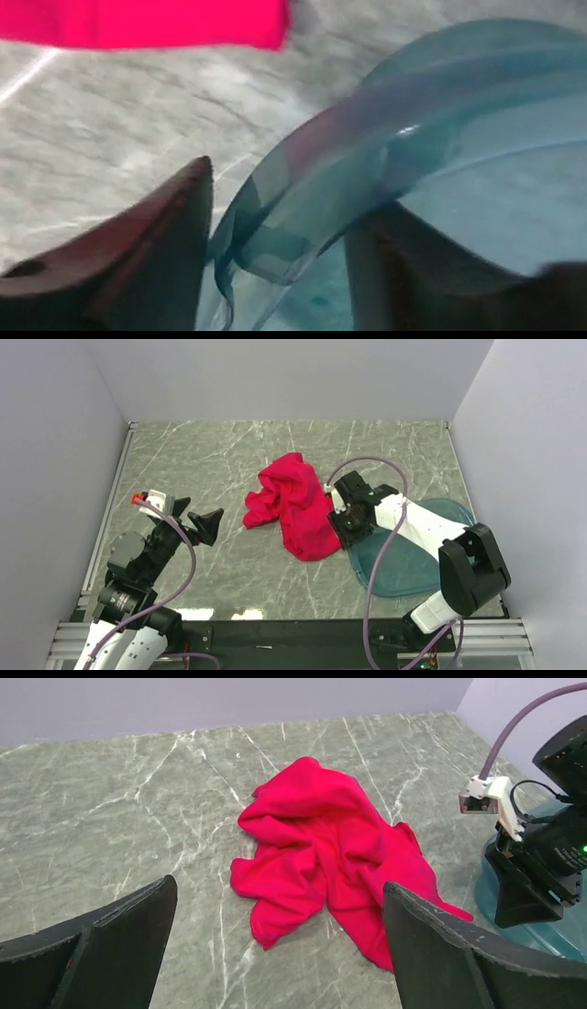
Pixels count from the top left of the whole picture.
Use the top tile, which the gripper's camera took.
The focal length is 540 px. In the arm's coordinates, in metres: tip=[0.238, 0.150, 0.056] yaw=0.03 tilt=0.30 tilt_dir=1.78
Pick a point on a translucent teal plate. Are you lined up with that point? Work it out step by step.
Translucent teal plate: at (558, 136)
Going straight down, the gripper lands at: (276, 171)
Error right in the picture: about 0.057 m
Error up in the picture: about 0.037 m
Picture right, in the arm's axes = (cos(yaw), sin(yaw)) = (cos(0.03), sin(0.03)) = (1.000, 0.030)
Picture up, in the arm's axes = (-sin(yaw), cos(yaw)) = (-0.030, 1.000)
Move = error right * picture right + error up * picture up = 0.057 * (1.000, 0.030) + 0.037 * (-0.030, 1.000) = (0.056, 0.039) m
Goal = tip + move = (0.238, 0.150) + (0.056, 0.039) = (0.294, 0.189) m
Distance to move = sqrt(0.056^2 + 0.039^2) = 0.068 m
Lined up (within 0.02 m)? 0.068 >= 0.02, so no
